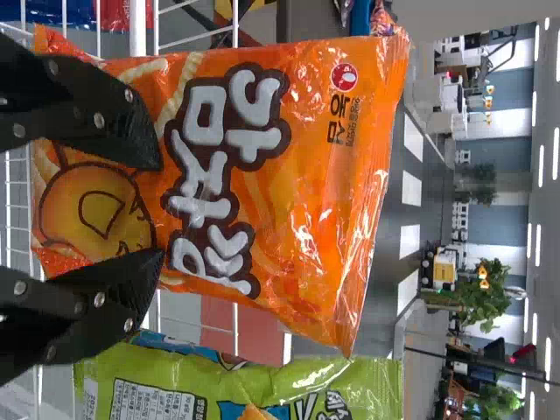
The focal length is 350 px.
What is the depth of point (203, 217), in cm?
17.6
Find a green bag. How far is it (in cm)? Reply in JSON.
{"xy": [262, 386], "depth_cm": 18.6}
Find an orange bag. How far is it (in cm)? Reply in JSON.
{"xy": [280, 175], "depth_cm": 16.2}
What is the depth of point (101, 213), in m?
0.194
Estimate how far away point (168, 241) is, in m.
0.185
